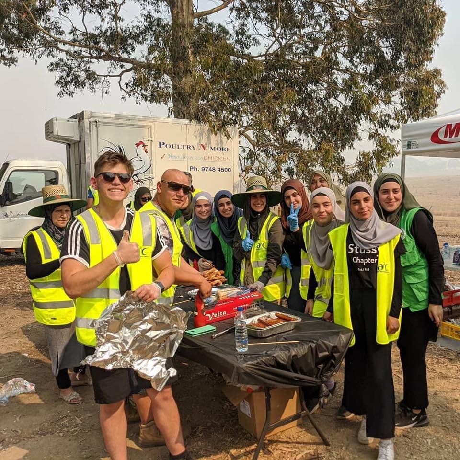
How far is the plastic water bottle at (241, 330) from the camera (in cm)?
228.9
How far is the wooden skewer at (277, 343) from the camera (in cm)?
232.0
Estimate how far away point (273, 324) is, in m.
2.45
